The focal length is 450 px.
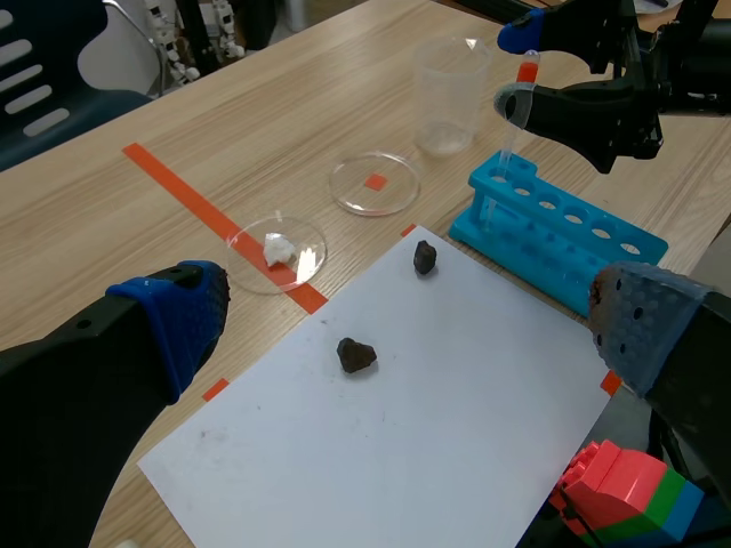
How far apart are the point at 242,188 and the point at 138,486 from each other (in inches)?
11.28

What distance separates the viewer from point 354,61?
61.5 cm

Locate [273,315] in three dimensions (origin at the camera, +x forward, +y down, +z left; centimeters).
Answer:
(36.6, 2.7, 7.8)

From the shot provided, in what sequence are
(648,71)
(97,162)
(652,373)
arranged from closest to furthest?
(652,373)
(648,71)
(97,162)

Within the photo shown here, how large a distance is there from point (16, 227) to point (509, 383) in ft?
1.553

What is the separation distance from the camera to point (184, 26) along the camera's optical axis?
177.2cm

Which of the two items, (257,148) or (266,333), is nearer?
(266,333)

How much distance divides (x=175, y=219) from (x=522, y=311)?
1.087ft

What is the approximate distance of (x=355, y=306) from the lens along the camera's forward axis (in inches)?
14.55

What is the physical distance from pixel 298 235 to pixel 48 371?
360mm

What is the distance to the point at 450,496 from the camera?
0.927 ft

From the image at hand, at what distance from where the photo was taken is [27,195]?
45.7cm

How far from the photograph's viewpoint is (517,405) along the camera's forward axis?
317 millimetres

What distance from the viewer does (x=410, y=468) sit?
293 millimetres

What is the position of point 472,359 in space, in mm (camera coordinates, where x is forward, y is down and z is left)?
(340, 58, -78)

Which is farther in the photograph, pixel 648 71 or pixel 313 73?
pixel 313 73

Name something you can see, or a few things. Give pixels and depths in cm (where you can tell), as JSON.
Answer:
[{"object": "dropper", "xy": [524, 74]}, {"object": "white paper", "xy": [457, 400], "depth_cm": 32.0}]

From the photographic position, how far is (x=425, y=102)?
0.446 m
